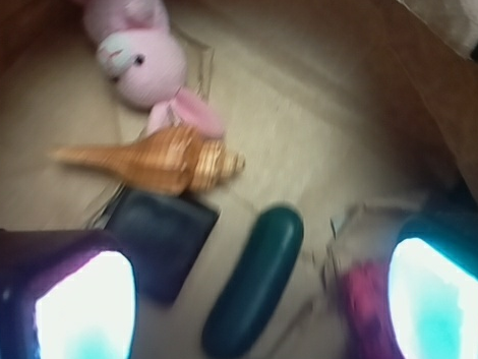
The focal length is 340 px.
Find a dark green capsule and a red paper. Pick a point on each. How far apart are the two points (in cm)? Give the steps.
Dark green capsule: at (252, 280), depth ~ 15.1 cm
Red paper: at (360, 306), depth ~ 14.0 cm
Gap in the image plane ~ 4.7 cm
Depth gap = 15.1 - 14.0 = 1.1 cm
Distance = sqrt(gap in the image plane**2 + depth gap**2) = sqrt(4.7**2 + 1.1**2) = 4.8 cm
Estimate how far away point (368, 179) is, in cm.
18.9
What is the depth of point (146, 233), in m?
0.147
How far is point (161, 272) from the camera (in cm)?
14.4
